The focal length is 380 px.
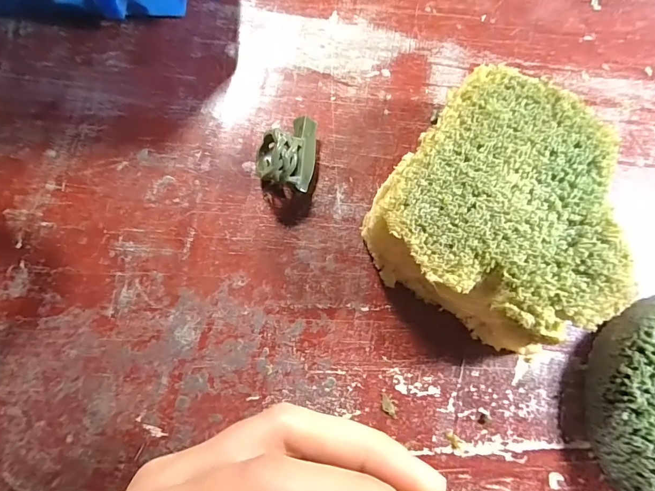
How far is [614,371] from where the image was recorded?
0.547 ft

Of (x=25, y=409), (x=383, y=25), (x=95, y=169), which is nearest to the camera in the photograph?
(x=25, y=409)

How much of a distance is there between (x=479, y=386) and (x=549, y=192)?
9.0 cm

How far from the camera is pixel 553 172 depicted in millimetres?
159

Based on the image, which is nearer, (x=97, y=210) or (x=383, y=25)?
(x=97, y=210)

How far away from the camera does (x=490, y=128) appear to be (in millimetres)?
162

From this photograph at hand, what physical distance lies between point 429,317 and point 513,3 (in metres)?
0.193

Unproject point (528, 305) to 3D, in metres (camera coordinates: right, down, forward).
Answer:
(0.075, 0.022, 0.147)

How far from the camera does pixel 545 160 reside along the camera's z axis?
159 millimetres

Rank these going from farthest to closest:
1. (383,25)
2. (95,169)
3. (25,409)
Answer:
1. (383,25)
2. (95,169)
3. (25,409)

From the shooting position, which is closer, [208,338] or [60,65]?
[208,338]

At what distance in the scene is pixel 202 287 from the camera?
0.593 ft

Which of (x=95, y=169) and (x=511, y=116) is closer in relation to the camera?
(x=511, y=116)

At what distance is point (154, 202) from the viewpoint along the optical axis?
0.189 metres

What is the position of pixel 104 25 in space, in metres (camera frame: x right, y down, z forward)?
(-0.126, -0.124, 0.213)

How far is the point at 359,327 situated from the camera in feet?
0.590

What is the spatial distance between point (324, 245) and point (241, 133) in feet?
0.245

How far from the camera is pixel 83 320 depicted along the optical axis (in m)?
0.174

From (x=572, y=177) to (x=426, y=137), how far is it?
6.0 centimetres

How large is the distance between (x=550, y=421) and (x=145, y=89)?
0.848ft

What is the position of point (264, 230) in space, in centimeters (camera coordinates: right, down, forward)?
(-3.2, -0.7, 18.9)

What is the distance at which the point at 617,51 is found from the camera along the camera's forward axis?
22.5 centimetres

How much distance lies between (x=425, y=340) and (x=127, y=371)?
0.446 ft
